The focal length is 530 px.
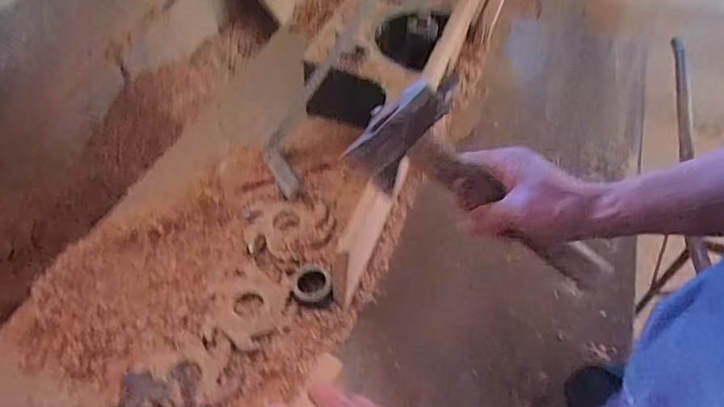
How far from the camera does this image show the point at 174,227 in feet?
2.276

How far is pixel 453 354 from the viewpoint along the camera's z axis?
0.625 meters

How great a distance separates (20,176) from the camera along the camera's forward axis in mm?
1216

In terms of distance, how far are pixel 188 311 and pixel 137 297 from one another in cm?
6.8

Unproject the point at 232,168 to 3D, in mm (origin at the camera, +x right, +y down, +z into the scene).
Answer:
(-190, -51, 776)

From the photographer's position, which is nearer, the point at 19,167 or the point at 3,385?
the point at 3,385

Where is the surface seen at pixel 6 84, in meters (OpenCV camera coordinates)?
(-0.783, -0.263, 1.170)

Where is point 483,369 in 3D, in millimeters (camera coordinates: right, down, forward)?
(141, 192, 615)

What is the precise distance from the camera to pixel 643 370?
1.160ft

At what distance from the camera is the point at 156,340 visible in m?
0.600

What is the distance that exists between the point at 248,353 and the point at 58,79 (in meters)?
1.021

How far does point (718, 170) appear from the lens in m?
0.422

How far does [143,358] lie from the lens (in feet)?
1.902

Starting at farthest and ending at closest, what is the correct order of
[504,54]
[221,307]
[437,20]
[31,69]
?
[31,69] > [504,54] > [437,20] > [221,307]

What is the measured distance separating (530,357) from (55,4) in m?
1.309

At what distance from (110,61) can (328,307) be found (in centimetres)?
108.8

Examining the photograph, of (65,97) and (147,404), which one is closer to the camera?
(147,404)

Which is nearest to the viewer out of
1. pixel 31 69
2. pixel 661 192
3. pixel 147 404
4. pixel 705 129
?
pixel 661 192

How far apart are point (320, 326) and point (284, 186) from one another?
0.701ft

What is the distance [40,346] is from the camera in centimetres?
57.0

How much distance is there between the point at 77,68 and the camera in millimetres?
1313

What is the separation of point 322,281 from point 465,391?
20.7cm

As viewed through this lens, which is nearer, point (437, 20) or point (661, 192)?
point (661, 192)
